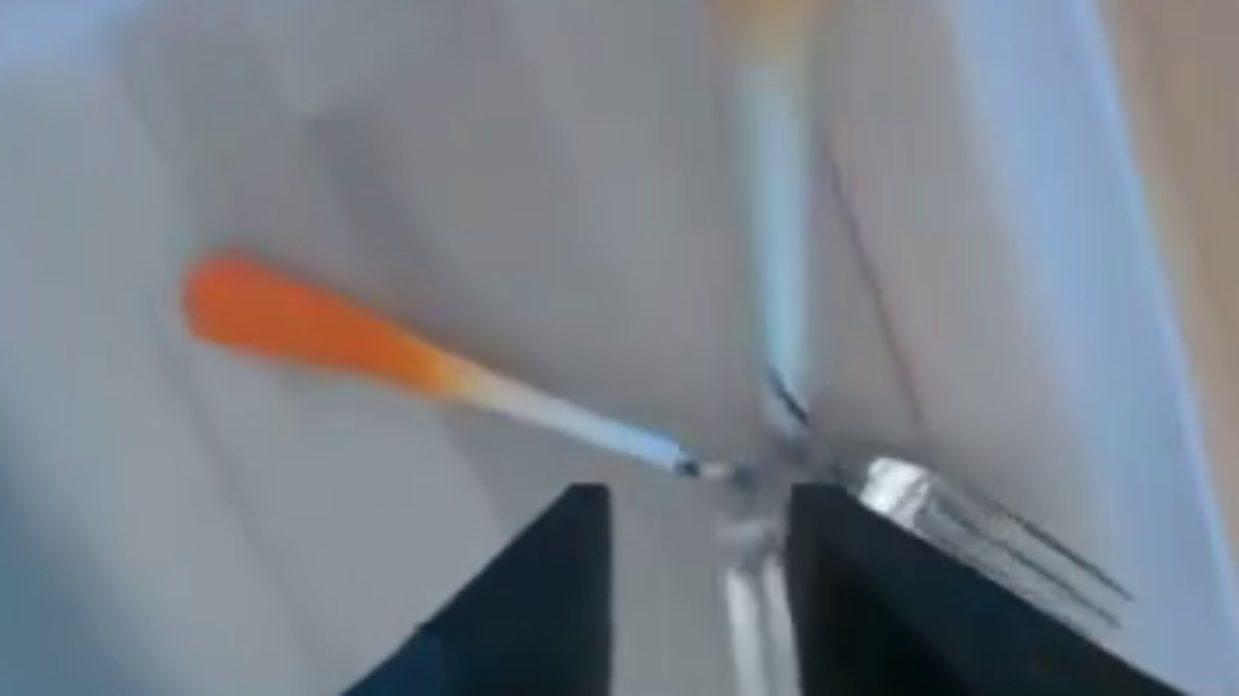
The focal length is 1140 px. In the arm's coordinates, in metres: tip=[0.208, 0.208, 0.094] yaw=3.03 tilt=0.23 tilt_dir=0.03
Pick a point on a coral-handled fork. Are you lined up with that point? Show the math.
Coral-handled fork: pixel (750, 145)
Spot straight below the gripper: (807, 251)
Error right in the image ≈ -0.010 m
Error up in the image ≈ 0.018 m
Image right, in the arm's axes = (cos(yaw), sin(yaw)) = (cos(3.03), sin(3.03)) = (-0.994, 0.111)
Image up, in the arm's axes = (-sin(yaw), cos(yaw)) = (-0.111, -0.994)
Move = error right × image right + error up × image up = -0.010 × (-0.994, 0.111) + 0.018 × (-0.111, -0.994) = (0.008, -0.019) m
Goal = tip + move = (0.208, 0.208) + (0.008, -0.019) = (0.216, 0.189) m
Distance to move = √(0.008² + (-0.019)²) = 0.021 m
Lined up (within 0.02 m)? 0.021 ≥ 0.02, so no
